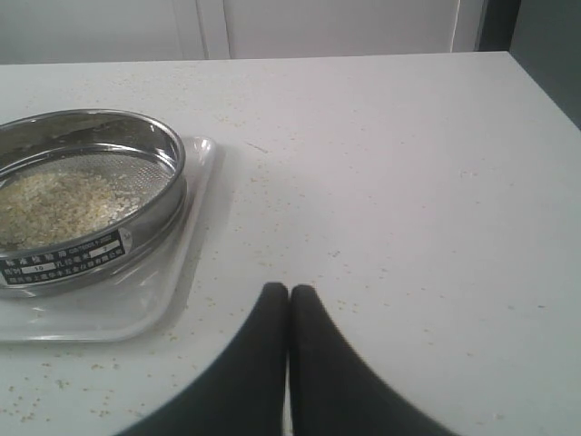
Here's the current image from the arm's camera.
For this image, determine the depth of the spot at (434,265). Somewhere near 0.349 m.
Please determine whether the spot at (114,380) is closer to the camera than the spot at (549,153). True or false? true
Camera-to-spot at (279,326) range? Depth: 0.093 m.
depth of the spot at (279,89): The spot at (279,89) sits about 0.612 m away.
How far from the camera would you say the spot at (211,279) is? About 0.350 m from the camera.
